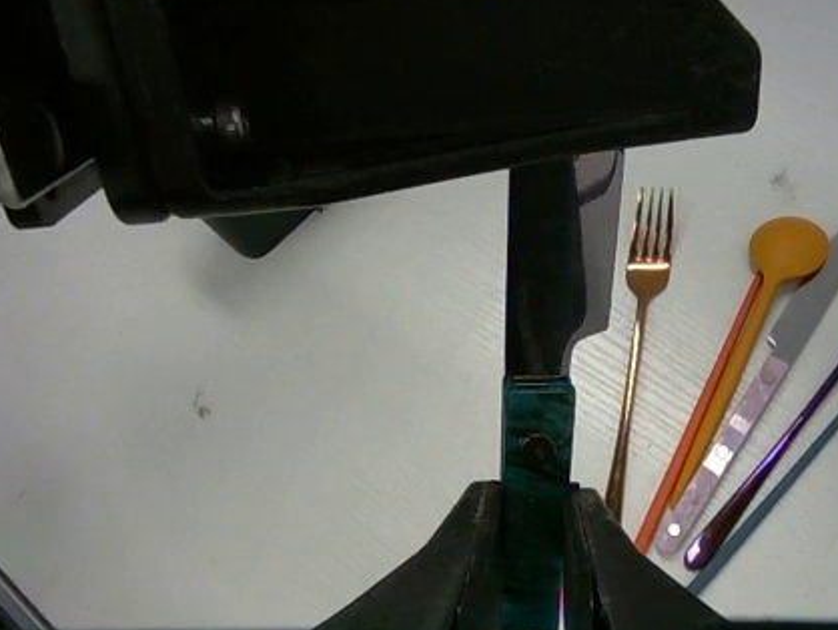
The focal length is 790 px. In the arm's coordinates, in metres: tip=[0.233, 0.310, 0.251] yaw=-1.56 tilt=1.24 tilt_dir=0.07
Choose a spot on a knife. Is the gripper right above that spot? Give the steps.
Knife: pixel (540, 440)
Spot straight below the gripper: (532, 502)
Offset right in the image ≈ 0.005 m
Offset up in the image ≈ 0.005 m
Image right, in the arm's axes = (cos(yaw), sin(yaw)) = (cos(-1.56), sin(-1.56)) = (0.011, -1.000)
Image up, in the arm's axes = (-sin(yaw), cos(yaw)) = (1.000, 0.011)
Move = offset right × image right + offset up × image up = 0.005 × (0.011, -1.000) + 0.005 × (1.000, 0.011) = (0.005, -0.005) m
New position = tip + move = (0.233, 0.310) + (0.005, -0.005) = (0.238, 0.305) m
Length of the move = √(0.005² + (-0.005)²) = 0.007 m
Lined up (within 0.02 m)? 0.007 < 0.02, so yes
